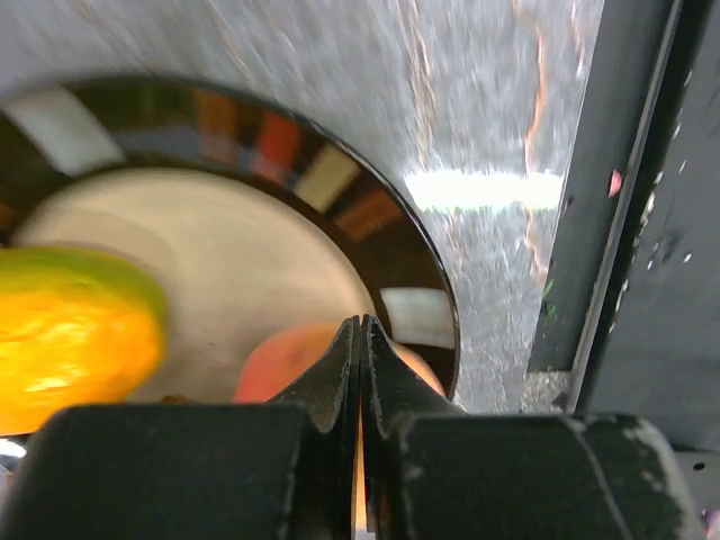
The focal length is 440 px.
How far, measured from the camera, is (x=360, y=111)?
0.165 meters

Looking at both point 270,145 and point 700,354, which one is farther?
point 700,354

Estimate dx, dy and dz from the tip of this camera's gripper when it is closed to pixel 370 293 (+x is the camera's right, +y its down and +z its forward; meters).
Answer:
(0.003, -0.010, 0.030)

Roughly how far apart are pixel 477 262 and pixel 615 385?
0.103m

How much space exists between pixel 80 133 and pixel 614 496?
170 mm

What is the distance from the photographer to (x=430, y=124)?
167mm

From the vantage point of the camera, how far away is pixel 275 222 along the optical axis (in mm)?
168

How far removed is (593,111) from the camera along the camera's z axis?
170mm

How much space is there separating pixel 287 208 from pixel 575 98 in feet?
0.378

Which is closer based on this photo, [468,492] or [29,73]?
[468,492]

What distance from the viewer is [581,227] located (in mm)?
192

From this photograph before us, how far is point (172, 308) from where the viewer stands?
18.6 cm

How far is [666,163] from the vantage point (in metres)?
0.175

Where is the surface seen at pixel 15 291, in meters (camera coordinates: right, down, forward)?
(-0.105, 0.006, 0.130)

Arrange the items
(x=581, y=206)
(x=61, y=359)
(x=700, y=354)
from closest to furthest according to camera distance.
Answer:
(x=61, y=359), (x=581, y=206), (x=700, y=354)

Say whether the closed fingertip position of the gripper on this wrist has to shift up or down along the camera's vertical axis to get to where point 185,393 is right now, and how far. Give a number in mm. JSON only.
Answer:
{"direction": "down", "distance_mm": 38}

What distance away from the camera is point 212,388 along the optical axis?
7.98 inches

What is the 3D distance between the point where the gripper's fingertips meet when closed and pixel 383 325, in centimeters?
3.7

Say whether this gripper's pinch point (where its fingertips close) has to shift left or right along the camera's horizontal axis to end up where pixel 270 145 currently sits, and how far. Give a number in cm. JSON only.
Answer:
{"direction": "left", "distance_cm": 3.0}

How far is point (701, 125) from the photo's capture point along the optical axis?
16.8cm

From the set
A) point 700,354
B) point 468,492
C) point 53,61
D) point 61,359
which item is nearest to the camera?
point 468,492

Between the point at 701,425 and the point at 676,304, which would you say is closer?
the point at 676,304

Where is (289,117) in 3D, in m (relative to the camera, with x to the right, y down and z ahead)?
(-0.024, -0.048, 0.138)

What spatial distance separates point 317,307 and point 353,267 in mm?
26

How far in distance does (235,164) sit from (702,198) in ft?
0.611

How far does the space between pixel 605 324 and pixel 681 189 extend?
0.068 m

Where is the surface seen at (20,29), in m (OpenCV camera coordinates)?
(-0.119, -0.083, 0.151)
